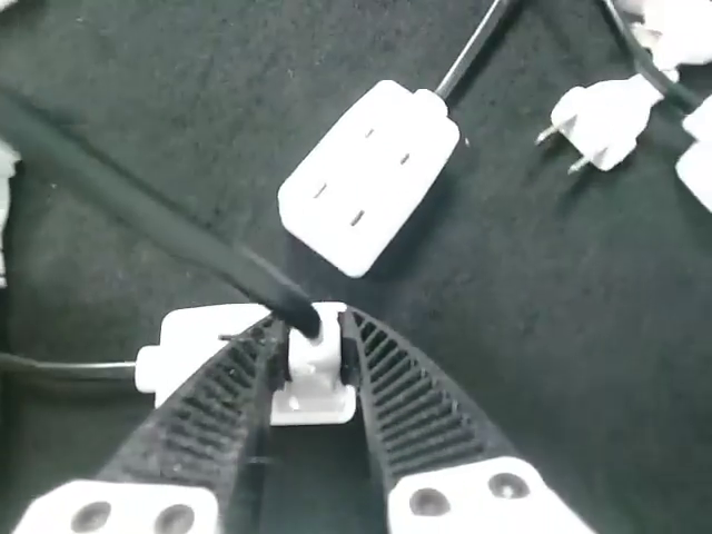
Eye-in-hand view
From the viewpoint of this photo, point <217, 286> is 0.144 meters away.
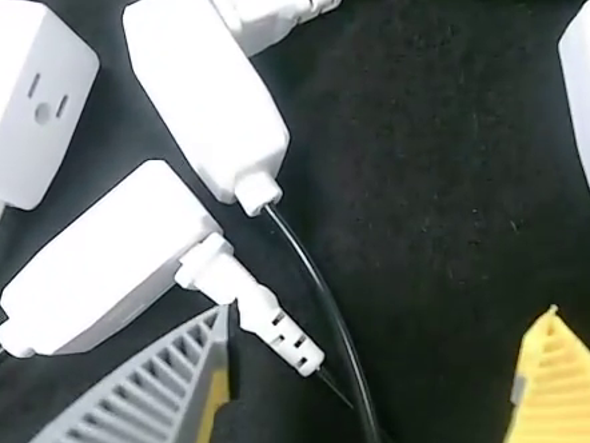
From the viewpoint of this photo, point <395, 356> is 0.148 meters away.
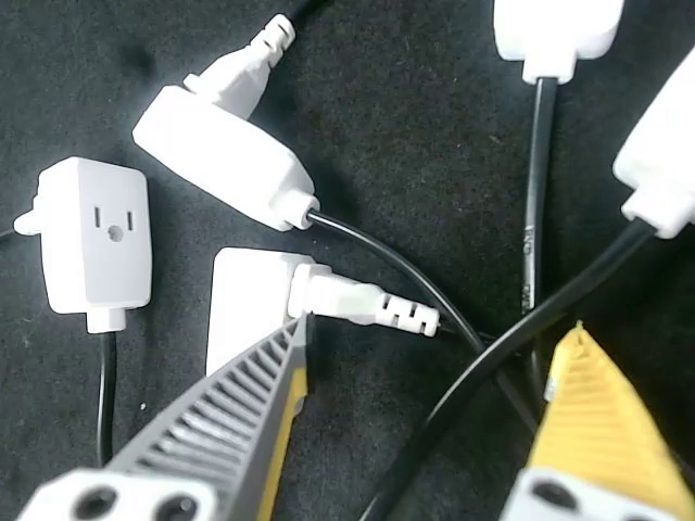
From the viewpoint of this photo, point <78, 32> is 0.200 meters away.
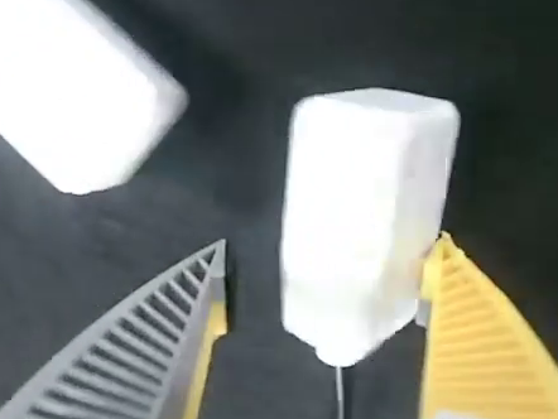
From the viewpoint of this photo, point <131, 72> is 0.115 meters away.
